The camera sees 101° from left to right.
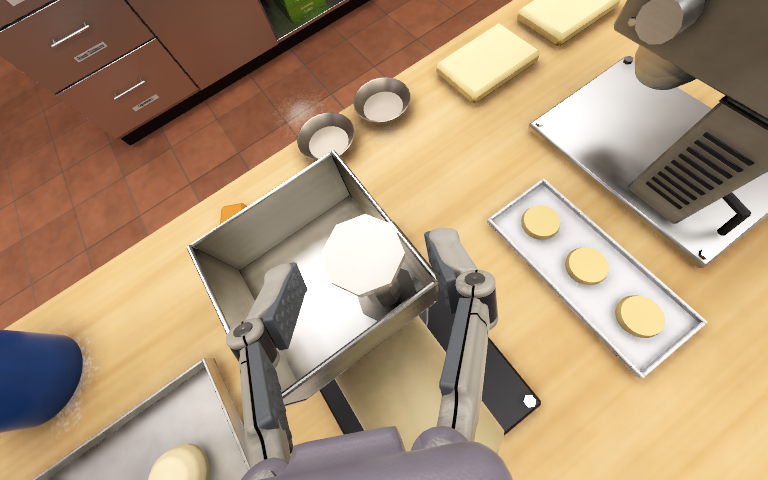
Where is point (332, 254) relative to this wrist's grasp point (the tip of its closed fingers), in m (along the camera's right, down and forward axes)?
(-0.015, -0.009, 0.013)

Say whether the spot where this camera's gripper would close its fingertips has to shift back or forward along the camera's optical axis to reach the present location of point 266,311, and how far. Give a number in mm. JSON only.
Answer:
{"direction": "back", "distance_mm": 17}

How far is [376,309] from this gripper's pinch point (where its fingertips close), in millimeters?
85

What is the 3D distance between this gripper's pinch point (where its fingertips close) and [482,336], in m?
0.057

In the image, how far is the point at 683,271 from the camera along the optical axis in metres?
0.384

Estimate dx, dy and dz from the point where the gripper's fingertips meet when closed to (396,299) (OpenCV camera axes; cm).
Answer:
(1.6, 2.3, 7.3)

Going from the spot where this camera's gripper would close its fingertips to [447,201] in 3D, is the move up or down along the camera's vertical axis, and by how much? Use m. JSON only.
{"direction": "up", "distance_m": 0.070}

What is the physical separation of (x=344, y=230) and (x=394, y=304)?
8.0 centimetres

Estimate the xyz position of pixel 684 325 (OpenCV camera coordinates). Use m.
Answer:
(0.339, 0.096, 0.360)

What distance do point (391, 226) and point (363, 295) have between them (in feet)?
0.107

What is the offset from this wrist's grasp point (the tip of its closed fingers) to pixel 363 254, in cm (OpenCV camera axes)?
(-0.1, -0.9, 1.1)

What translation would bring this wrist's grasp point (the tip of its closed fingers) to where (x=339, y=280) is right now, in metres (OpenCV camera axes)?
(-0.011, 0.002, 0.008)

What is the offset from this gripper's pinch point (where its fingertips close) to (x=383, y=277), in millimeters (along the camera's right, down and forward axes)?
(8, 1, 6)

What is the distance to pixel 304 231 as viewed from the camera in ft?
0.818

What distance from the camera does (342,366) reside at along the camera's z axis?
0.623 feet

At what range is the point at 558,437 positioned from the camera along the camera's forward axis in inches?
13.42

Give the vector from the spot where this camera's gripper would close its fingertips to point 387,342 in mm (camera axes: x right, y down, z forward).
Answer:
(11, 54, 85)

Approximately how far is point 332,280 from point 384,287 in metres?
0.022

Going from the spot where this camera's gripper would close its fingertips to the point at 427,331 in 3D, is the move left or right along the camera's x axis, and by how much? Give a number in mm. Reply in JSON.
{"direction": "right", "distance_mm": 41}

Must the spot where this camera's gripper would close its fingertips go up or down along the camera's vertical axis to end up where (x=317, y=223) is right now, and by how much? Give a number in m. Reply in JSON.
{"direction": "up", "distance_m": 0.028}
